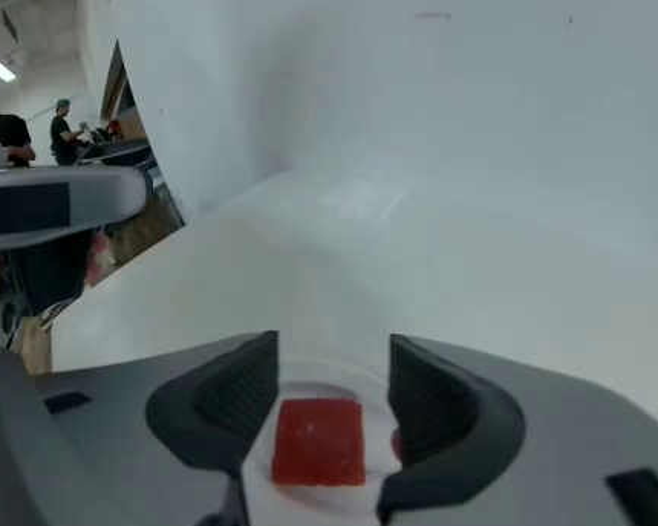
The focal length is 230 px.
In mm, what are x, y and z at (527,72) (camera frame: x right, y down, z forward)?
(227, -206, 153)

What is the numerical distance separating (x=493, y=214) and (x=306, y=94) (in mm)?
397

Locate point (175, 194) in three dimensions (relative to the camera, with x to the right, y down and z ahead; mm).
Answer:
(-529, -213, 690)

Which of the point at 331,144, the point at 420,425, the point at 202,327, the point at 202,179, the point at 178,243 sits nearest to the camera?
the point at 420,425

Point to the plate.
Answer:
[329, 509]

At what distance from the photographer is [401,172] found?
0.358 m

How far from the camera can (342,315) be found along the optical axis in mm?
248

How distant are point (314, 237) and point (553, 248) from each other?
0.349 meters

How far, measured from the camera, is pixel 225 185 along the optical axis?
662 mm

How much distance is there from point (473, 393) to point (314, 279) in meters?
0.238

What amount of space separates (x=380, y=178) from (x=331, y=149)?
120 mm

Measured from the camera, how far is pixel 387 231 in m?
0.318

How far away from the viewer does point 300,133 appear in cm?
44.6

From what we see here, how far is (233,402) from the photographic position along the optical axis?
74mm

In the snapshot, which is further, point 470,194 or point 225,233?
point 225,233

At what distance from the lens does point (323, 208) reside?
0.379 meters

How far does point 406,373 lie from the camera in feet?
0.291

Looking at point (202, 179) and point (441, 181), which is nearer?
point (441, 181)
